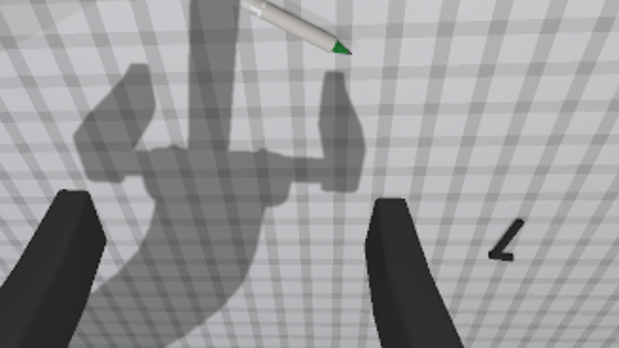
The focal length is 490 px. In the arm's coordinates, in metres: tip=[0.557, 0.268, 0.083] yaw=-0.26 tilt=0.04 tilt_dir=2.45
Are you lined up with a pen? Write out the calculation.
Pen: pixel (247, 0)
Where the gripper would land: (264, 19)
Offset right in the image ≈ -0.007 m
Offset up in the image ≈ 0.010 m
Image right, in the arm's axes = (cos(yaw), sin(yaw)) = (cos(-0.26), sin(-0.26)) = (0.966, -0.257)
Image up, in the arm's axes = (-sin(yaw), cos(yaw)) = (0.257, 0.966)
Move = offset right × image right + offset up × image up = -0.007 × (0.966, -0.257) + 0.010 × (0.257, 0.966) = (-0.004, 0.011) m
Goal = tip + move = (0.557, 0.268) + (-0.004, 0.011) = (0.553, 0.279) m
Length of the move = √((-0.004)² + 0.011²) = 0.012 m
Lined up (within 0.02 m)? 0.012 < 0.02, so yes
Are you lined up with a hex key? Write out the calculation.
Hex key: pixel (504, 243)
Where the gripper would land: (264, 19)
Offset right in the image ≈ 0.144 m
Offset up in the image ≈ -0.139 m
Image right, in the arm's axes = (cos(yaw), sin(yaw)) = (cos(-0.26), sin(-0.26)) = (0.966, -0.257)
Image up, in the arm's axes = (-sin(yaw), cos(yaw)) = (0.257, 0.966)
Move = offset right × image right + offset up × image up = 0.144 × (0.966, -0.257) + (-0.139) × (0.257, 0.966) = (0.103, -0.171) m
Goal = tip + move = (0.557, 0.268) + (0.103, -0.171) = (0.660, 0.097) m
Length of the move = √(0.103² + (-0.171)²) = 0.200 m
Lined up (within 0.02 m)? 0.200 ≥ 0.02, so no
